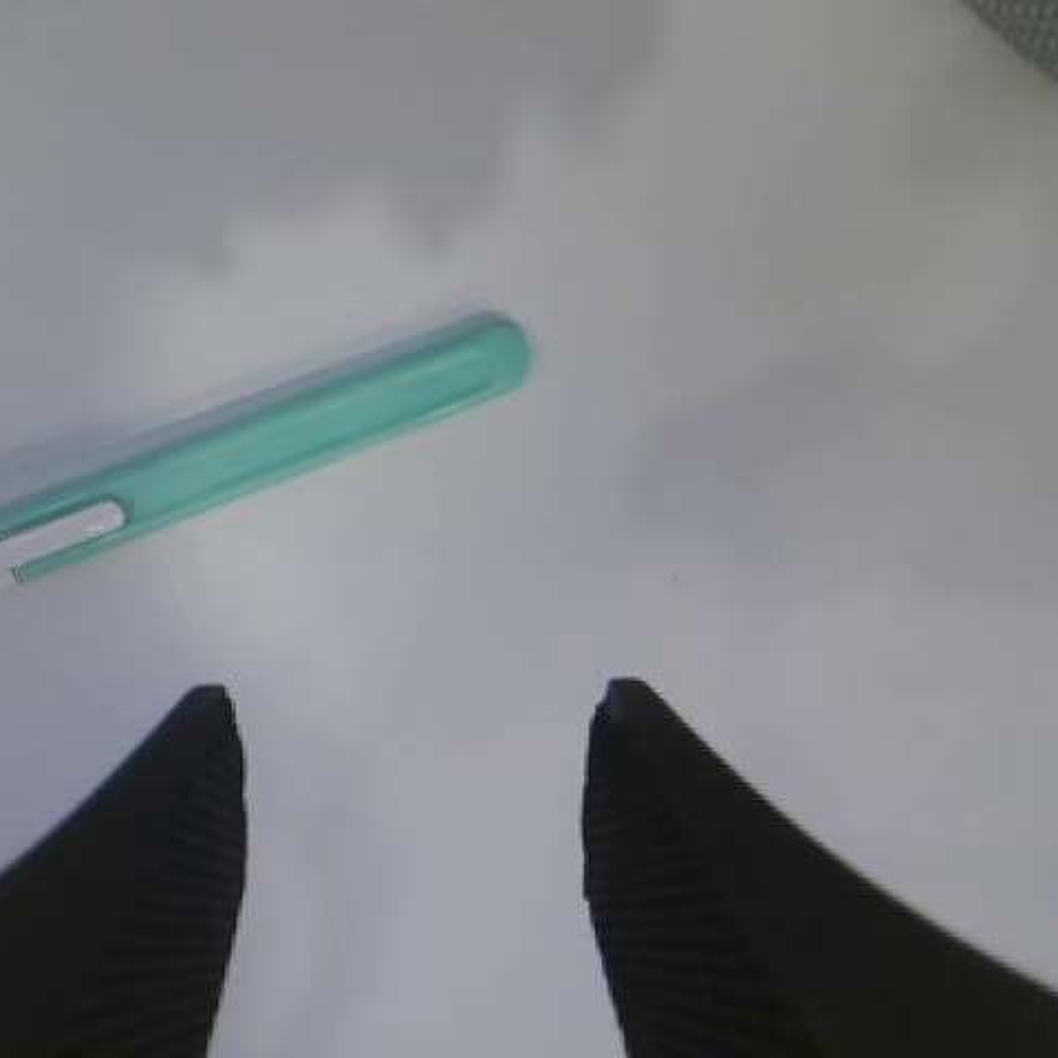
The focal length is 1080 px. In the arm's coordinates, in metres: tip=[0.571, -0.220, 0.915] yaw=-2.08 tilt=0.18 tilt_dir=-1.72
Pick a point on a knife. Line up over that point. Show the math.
Knife: pixel (243, 448)
Spot straight below the gripper: (306, 418)
Error right in the picture ≈ -0.014 m
Error up in the picture ≈ -0.006 m
Picture right, in the arm's axes = (cos(yaw), sin(yaw)) = (cos(-2.08), sin(-2.08)) = (-0.487, -0.873)
Picture up, in the arm's axes = (-sin(yaw), cos(yaw)) = (0.873, -0.487)
Move = error right × picture right + error up × picture up = -0.014 × (-0.487, -0.873) + (-0.006) × (0.873, -0.487) = (0.002, 0.015) m
New position = tip + move = (0.571, -0.220) + (0.002, 0.015) = (0.573, -0.205) m
Length of the move = √(0.002² + 0.015²) = 0.015 m
Lined up before the move (within 0.02 m)? 0.015 < 0.02, so yes
